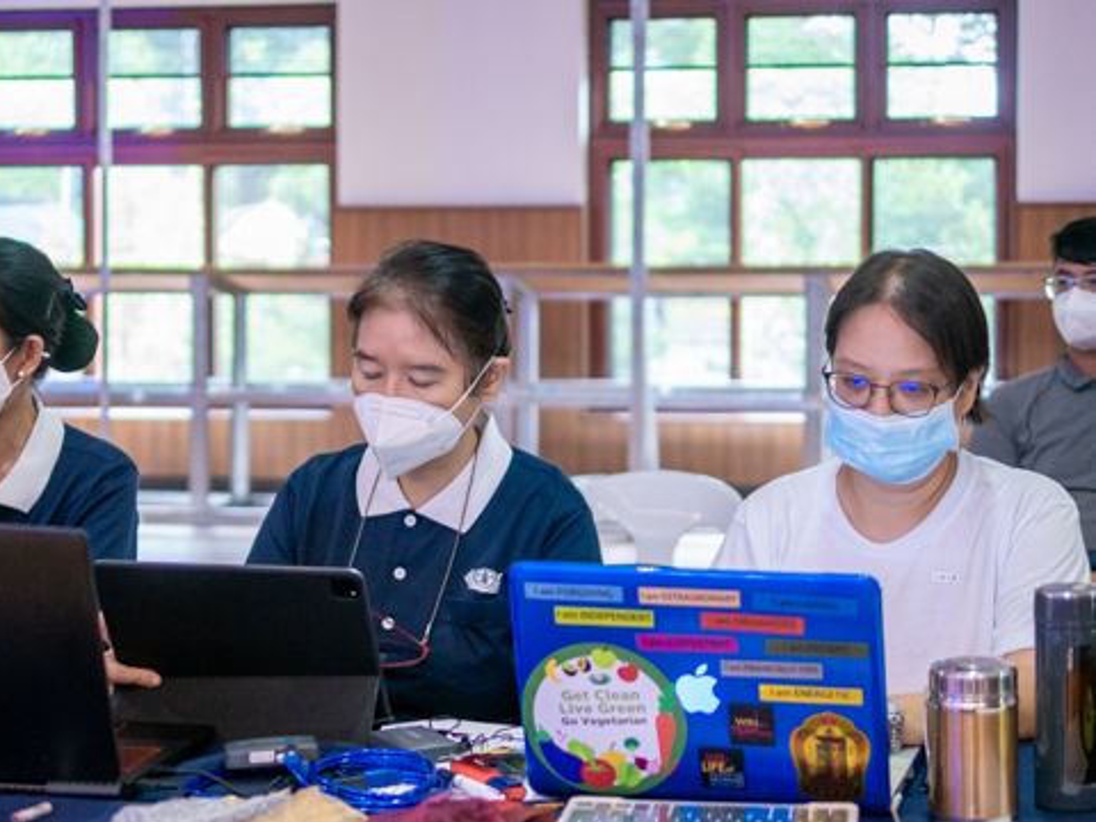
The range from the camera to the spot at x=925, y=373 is 2.26 metres.
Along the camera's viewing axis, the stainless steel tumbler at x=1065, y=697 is 1.82 metres out.
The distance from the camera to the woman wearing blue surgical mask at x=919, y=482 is 2.35 metres.
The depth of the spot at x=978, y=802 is 1.77 metres.
